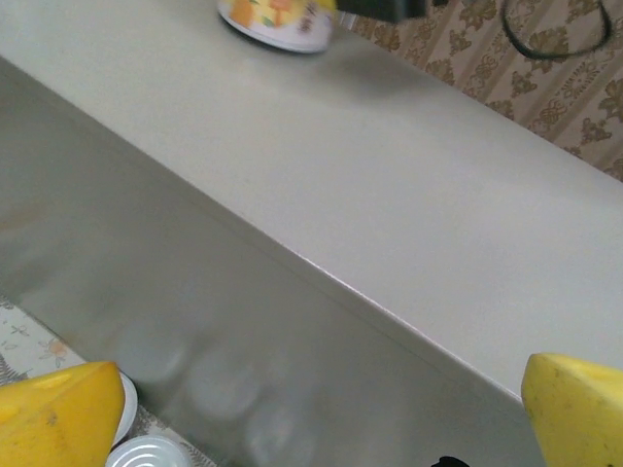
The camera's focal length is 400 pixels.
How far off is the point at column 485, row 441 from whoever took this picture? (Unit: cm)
16 centimeters
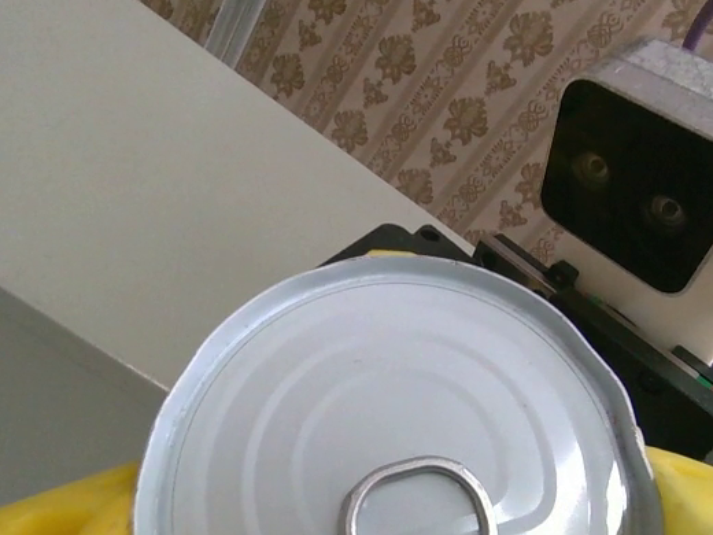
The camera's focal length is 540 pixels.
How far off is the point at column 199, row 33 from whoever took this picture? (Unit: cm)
87 centimeters
